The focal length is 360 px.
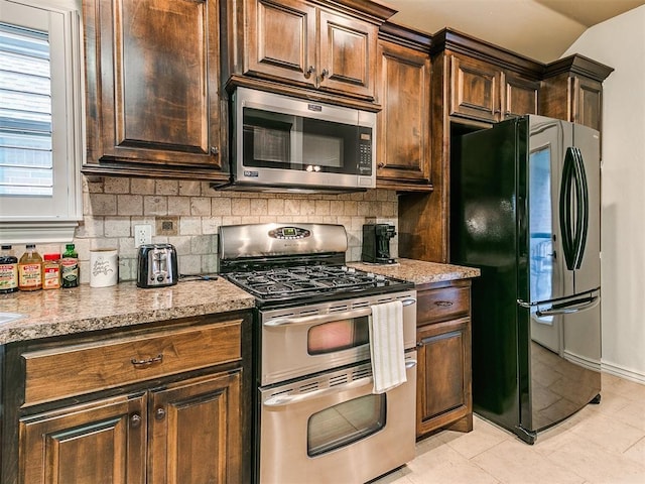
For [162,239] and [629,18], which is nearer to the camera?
[162,239]

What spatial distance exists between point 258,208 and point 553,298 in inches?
72.3

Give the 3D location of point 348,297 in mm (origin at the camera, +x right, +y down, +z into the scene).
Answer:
(115, 250, 1598)

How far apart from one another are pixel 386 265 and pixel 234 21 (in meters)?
1.59

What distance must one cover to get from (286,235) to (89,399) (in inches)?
49.7

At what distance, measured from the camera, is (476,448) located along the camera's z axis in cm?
203

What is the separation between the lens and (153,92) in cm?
157

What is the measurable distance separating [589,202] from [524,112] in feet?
2.96

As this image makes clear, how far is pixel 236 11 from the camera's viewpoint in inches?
65.5

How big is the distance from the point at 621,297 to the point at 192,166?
3.42 m

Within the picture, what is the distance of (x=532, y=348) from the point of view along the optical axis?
205cm

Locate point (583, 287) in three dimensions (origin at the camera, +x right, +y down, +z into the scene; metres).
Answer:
(1.65, 0.29, 2.26)

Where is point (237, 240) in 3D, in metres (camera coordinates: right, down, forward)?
(-0.48, -0.01, 2.00)

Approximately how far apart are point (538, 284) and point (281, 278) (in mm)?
1468

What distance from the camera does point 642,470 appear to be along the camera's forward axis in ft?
6.02

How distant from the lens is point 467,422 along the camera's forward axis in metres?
2.16

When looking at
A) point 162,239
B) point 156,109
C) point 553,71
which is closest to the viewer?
point 156,109

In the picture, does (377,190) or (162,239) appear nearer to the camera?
(162,239)

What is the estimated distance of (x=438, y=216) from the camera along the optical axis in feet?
7.88

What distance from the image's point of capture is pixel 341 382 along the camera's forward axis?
161 cm

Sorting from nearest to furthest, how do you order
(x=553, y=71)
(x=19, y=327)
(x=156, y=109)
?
(x=19, y=327) < (x=156, y=109) < (x=553, y=71)

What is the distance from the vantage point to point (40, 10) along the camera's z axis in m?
1.62
